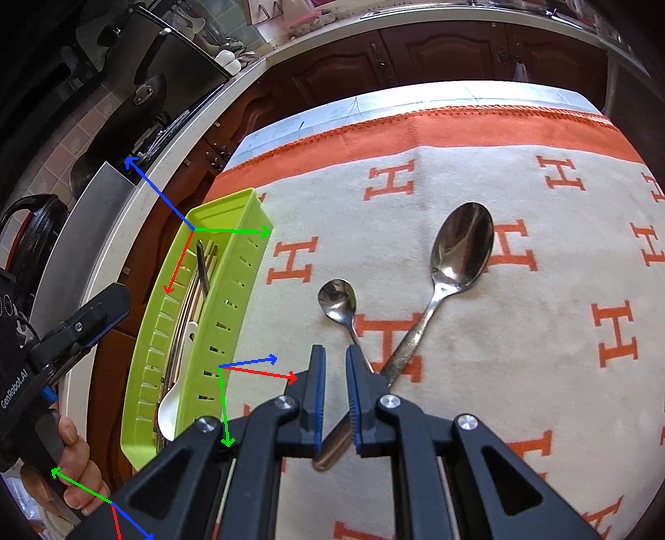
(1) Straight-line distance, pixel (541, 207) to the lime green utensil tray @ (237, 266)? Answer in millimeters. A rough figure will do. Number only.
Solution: 260
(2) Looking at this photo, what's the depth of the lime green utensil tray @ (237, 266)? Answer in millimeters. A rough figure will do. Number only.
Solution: 206
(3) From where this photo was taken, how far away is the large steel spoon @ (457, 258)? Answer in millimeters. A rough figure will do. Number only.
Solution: 147
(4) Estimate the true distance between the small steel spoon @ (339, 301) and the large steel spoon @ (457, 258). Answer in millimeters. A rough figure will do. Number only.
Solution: 86
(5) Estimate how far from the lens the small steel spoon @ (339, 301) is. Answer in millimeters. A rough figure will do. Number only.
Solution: 180
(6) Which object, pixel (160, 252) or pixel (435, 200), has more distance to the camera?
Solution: pixel (160, 252)
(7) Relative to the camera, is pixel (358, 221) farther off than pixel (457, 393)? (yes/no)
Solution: yes
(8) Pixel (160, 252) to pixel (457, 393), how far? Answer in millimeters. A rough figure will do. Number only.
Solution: 465
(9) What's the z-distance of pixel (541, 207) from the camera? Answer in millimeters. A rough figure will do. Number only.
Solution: 145
